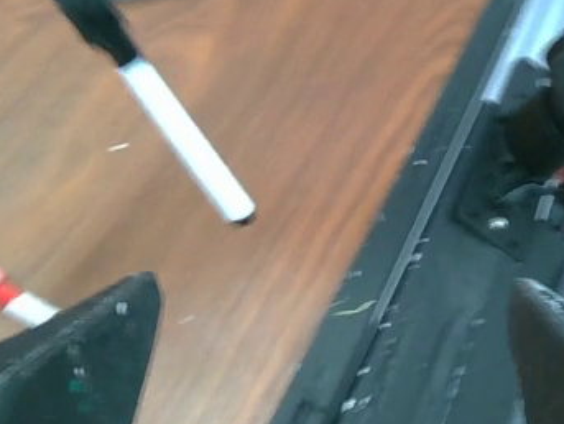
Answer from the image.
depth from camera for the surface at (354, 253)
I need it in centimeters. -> The depth is 43.2 cm.
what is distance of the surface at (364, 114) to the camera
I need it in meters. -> The camera is 0.479 m from the surface at (364, 114).
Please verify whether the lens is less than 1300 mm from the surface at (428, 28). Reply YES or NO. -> YES
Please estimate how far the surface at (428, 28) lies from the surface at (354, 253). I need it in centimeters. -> My estimate is 23.1 cm.
